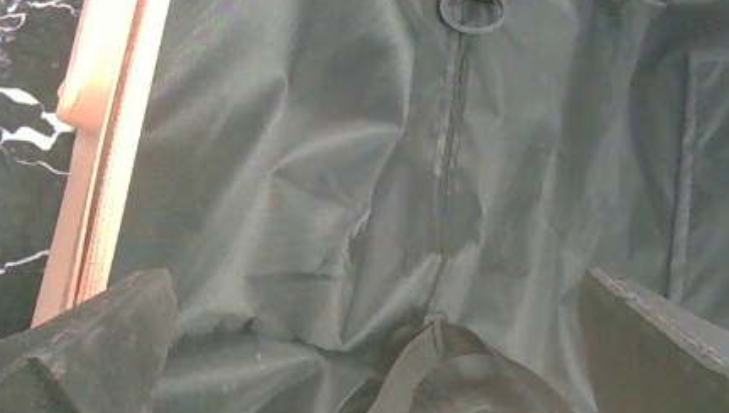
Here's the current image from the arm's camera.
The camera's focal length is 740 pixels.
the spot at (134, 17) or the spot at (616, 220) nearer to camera The spot at (134, 17) sits closer.
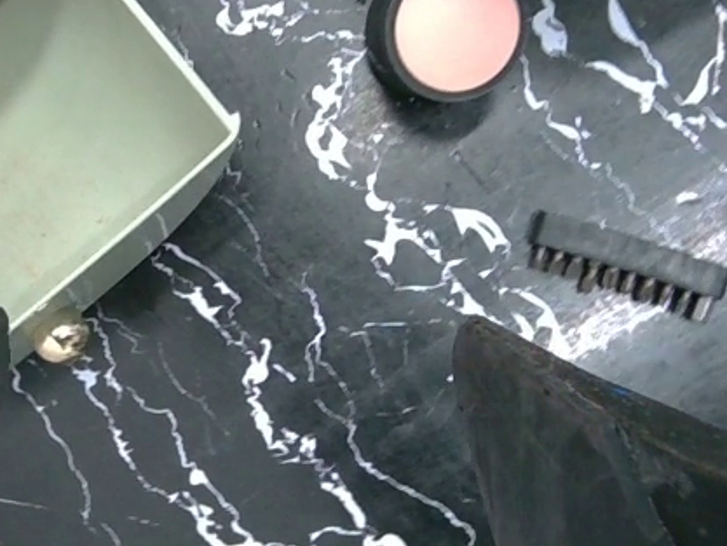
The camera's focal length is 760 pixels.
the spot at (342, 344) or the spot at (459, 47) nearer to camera The spot at (459, 47) sits closer.
